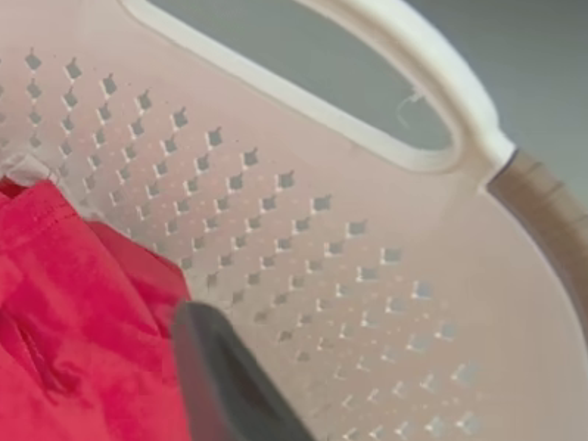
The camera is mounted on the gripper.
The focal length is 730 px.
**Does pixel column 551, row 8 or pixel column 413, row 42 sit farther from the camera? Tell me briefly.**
Pixel column 551, row 8 is further away.

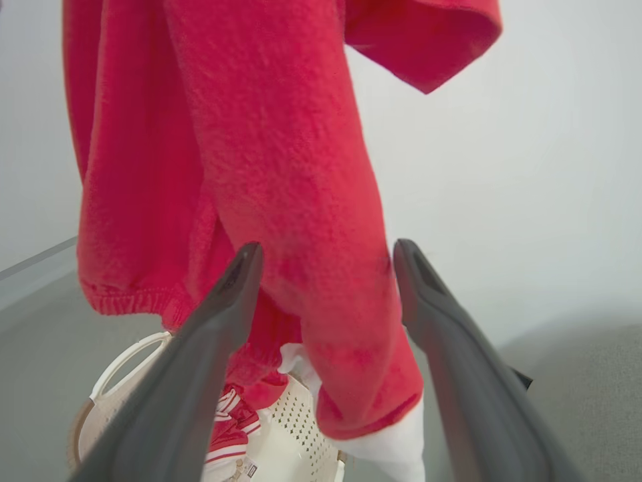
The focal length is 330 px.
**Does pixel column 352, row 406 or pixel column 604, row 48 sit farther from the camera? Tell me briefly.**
Pixel column 604, row 48 is further away.

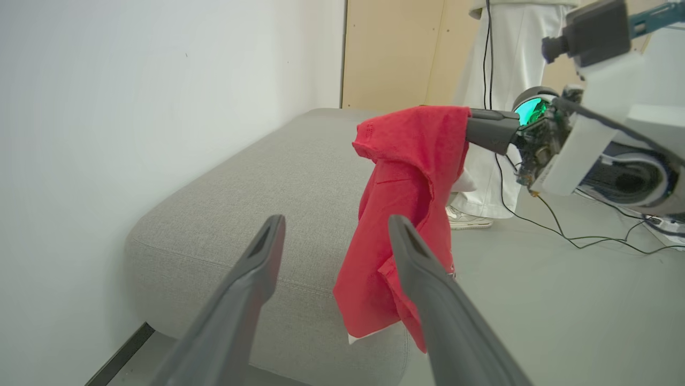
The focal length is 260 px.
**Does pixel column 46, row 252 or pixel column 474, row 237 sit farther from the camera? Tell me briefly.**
Pixel column 474, row 237 is further away.

